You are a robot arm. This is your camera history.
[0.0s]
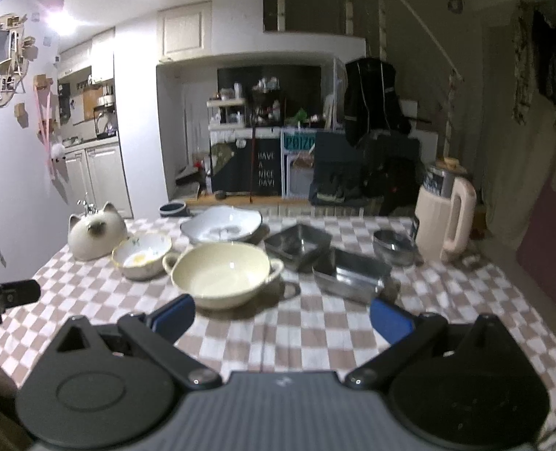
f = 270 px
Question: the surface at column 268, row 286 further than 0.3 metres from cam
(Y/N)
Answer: Y.

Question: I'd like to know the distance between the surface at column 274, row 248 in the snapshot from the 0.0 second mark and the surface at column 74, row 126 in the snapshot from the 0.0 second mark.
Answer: About 3.12 metres.

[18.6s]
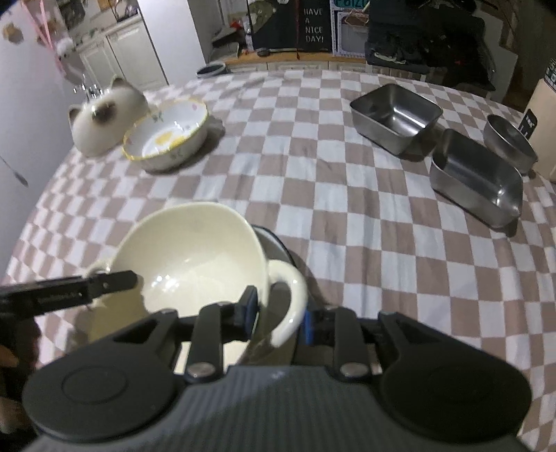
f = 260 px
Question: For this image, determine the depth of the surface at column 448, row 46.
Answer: About 1.06 metres.

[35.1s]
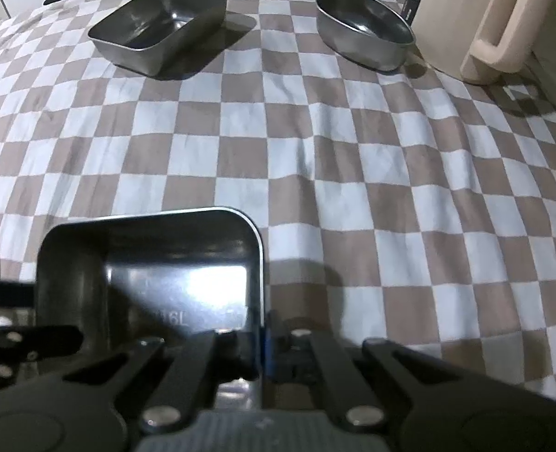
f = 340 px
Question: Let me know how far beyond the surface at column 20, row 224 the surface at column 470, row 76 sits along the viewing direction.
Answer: About 0.07 metres.

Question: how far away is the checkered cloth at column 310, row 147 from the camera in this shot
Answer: About 0.28 metres.

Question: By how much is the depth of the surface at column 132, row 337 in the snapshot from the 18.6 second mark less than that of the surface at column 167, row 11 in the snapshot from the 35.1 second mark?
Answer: 0.26 metres.

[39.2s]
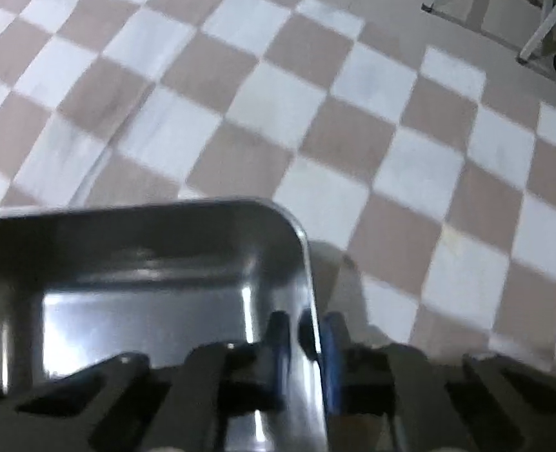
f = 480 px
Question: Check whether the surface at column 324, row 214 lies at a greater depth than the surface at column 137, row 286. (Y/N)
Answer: Y.

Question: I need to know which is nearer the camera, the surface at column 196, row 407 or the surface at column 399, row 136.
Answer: The surface at column 196, row 407.

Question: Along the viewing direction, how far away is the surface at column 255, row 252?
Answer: About 0.19 metres.

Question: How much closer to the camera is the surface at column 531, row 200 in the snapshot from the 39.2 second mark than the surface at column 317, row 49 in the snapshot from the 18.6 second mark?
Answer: 1.32 metres.

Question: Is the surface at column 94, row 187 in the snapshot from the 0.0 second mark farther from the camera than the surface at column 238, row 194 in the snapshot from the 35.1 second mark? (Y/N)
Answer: Y.

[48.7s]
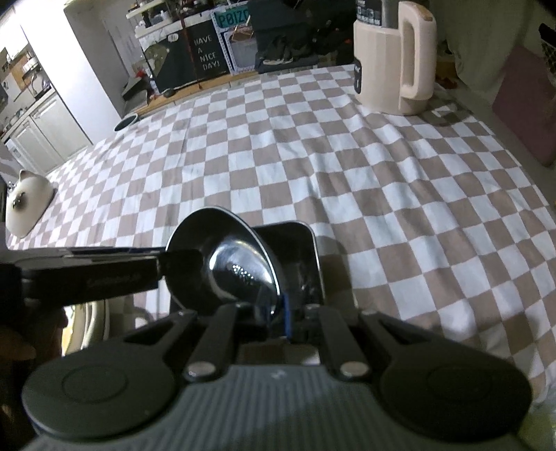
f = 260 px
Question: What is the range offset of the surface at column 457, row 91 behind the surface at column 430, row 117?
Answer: About 1.32 metres.

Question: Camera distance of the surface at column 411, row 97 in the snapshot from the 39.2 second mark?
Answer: About 0.25 metres.

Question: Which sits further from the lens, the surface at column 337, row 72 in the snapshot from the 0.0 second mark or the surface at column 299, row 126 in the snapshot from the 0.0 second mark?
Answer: The surface at column 299, row 126 in the snapshot from the 0.0 second mark.

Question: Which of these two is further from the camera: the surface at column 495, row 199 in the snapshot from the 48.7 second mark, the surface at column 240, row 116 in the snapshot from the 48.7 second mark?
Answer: The surface at column 240, row 116 in the snapshot from the 48.7 second mark.

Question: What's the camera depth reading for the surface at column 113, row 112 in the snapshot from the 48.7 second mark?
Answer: About 1.64 metres.

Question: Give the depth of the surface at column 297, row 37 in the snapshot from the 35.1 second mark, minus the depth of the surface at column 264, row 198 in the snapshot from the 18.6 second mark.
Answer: 0.05 metres.

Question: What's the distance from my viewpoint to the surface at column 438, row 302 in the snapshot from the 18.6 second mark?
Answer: About 0.21 metres.

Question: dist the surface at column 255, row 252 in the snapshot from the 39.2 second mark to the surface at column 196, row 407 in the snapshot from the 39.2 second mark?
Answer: About 0.12 metres.

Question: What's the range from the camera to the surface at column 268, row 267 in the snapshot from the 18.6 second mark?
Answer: About 0.14 metres.

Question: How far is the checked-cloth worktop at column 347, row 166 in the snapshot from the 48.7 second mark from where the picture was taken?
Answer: About 0.33 metres.

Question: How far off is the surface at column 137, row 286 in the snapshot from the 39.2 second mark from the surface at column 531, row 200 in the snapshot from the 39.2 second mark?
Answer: About 0.21 metres.

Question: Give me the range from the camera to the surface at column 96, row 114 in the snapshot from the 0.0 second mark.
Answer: About 2.12 metres.

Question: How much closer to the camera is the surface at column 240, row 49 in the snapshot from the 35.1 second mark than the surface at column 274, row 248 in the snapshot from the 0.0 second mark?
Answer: 0.21 metres.

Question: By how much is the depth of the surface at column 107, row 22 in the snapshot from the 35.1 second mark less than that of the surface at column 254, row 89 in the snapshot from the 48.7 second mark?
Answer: 0.22 metres.

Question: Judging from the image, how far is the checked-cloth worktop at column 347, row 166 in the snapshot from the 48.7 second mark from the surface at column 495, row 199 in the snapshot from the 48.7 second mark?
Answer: About 0.22 metres.

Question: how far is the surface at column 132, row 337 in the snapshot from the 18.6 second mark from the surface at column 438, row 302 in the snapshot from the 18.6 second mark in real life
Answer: About 0.25 metres.

